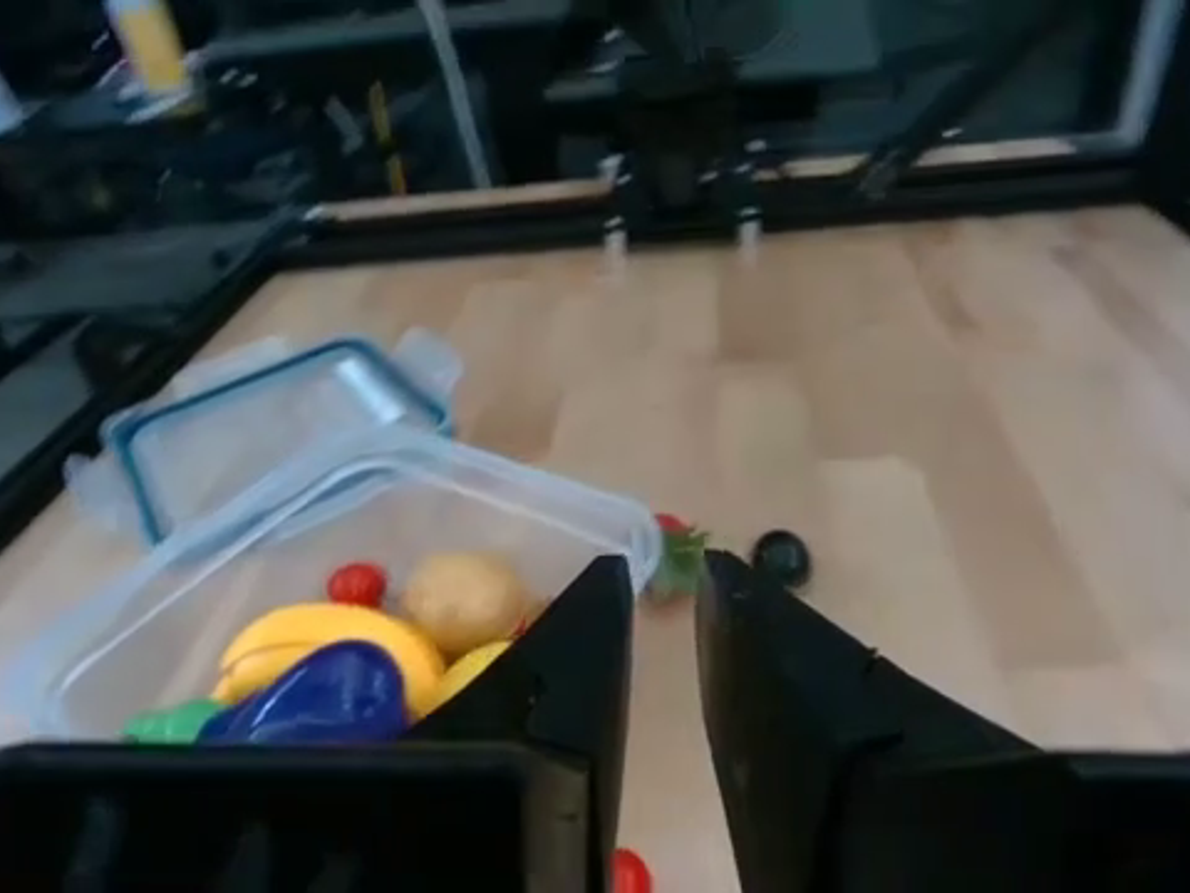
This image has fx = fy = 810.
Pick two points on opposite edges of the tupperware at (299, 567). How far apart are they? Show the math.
Actual span ≈ 20.1 cm
Opposite edges: (40, 640), (587, 487)
Span in pixels = √((587 − 40)² + (640 − 487)²) = 568 px
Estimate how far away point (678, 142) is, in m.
0.625
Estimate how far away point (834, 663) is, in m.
0.073
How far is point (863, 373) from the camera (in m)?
0.463
